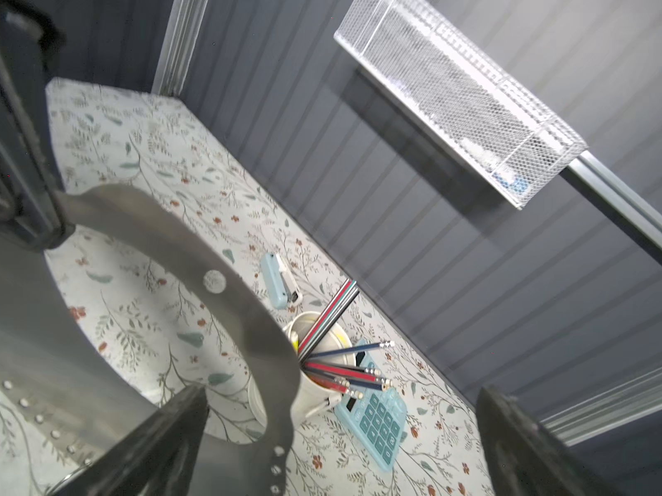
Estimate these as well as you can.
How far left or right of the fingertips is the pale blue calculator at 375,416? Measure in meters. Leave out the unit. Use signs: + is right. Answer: 0.053
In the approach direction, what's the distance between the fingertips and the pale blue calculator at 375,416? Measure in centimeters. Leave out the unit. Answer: 20.8
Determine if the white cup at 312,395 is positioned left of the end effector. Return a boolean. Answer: True
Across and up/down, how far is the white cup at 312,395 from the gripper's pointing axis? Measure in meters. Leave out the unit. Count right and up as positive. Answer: -0.031, -0.188
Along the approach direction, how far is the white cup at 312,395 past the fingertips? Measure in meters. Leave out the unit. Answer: 0.138
